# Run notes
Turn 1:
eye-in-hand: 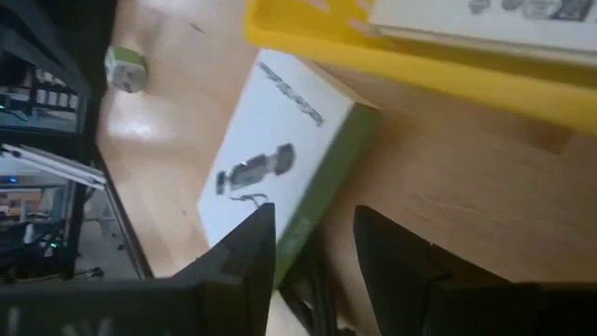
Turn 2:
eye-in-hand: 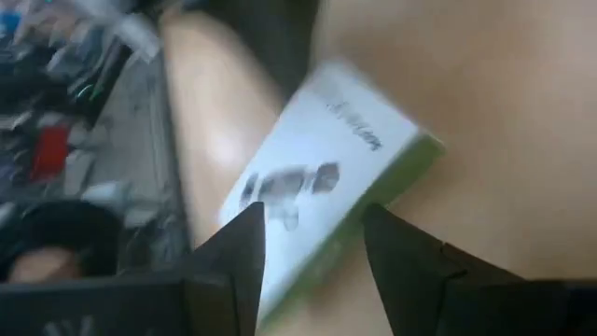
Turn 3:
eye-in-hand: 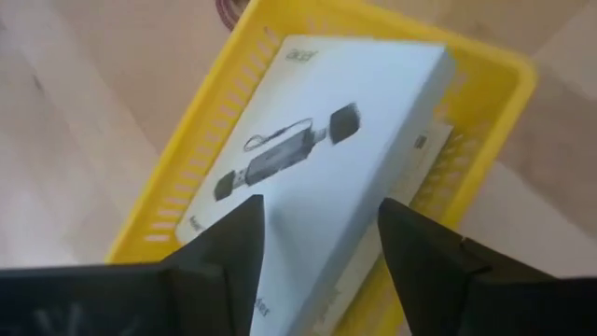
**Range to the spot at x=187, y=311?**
37 millimetres

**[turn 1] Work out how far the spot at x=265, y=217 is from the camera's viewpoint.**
85 millimetres

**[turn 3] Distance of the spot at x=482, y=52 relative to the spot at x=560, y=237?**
97 millimetres

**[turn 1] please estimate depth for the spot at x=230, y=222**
156 millimetres

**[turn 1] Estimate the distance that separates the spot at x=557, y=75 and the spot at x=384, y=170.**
61 millimetres

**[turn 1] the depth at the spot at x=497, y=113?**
94 millimetres

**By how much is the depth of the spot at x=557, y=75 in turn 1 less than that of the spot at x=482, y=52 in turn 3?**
40 millimetres

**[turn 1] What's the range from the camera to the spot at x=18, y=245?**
543 millimetres

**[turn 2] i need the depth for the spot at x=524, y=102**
111 millimetres

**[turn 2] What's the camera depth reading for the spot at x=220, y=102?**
299 millimetres

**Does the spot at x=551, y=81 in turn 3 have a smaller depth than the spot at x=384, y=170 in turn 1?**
No

